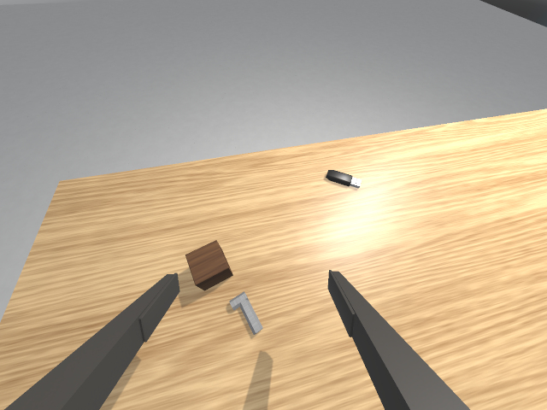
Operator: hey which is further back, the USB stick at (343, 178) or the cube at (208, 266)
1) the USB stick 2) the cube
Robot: 1
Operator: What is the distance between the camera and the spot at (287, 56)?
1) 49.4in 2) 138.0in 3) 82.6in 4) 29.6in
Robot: 3
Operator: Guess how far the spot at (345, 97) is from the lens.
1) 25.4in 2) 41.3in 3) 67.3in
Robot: 3
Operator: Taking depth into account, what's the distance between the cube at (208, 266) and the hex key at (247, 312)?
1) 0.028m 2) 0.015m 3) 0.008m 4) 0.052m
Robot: 4
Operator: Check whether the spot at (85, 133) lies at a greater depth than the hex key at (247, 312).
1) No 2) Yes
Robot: 2
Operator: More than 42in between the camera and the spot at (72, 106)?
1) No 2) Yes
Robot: 2
